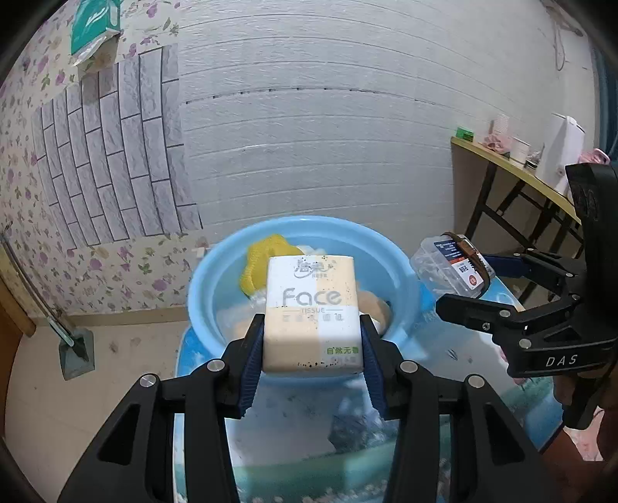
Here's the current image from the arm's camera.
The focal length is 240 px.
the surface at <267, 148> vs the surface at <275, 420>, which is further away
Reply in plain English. In terms of distance to the camera, between the surface at <267, 148> and the surface at <275, 420> the larger belongs to the surface at <267, 148>.
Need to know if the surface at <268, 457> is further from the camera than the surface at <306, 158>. no
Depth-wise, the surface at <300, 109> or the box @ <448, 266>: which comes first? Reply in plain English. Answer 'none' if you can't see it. From the camera's viewpoint, the closer of the surface at <300, 109> and the box @ <448, 266> is the box @ <448, 266>.
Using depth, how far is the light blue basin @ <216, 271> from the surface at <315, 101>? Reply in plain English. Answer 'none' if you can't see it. As the crow flies, the light blue basin @ <216, 271> to the surface at <315, 101> is 20.6 inches.
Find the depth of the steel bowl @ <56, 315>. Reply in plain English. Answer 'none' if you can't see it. none
